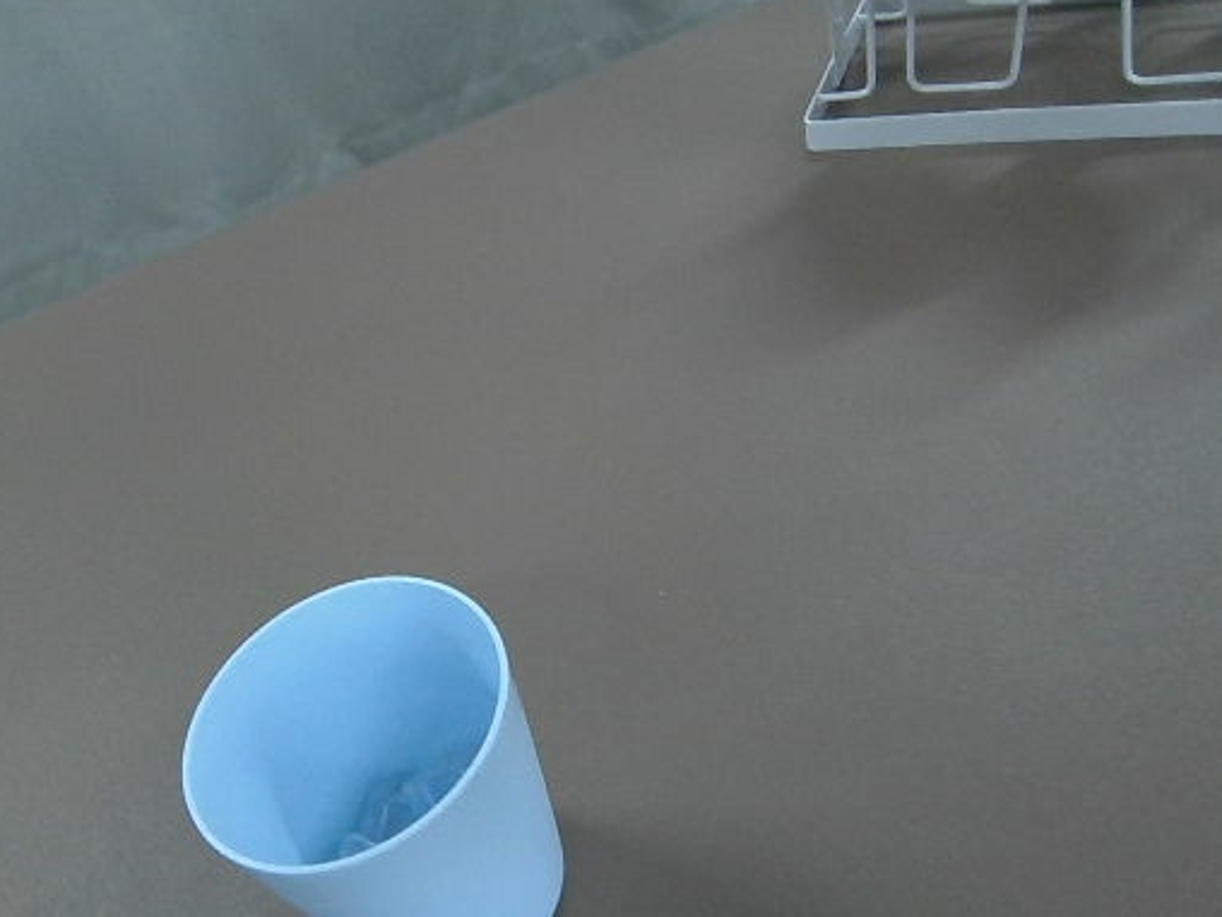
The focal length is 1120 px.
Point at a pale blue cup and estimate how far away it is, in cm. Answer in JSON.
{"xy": [362, 768], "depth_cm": 30.5}
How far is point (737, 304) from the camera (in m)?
0.450
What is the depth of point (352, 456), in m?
0.452
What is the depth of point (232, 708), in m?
0.269
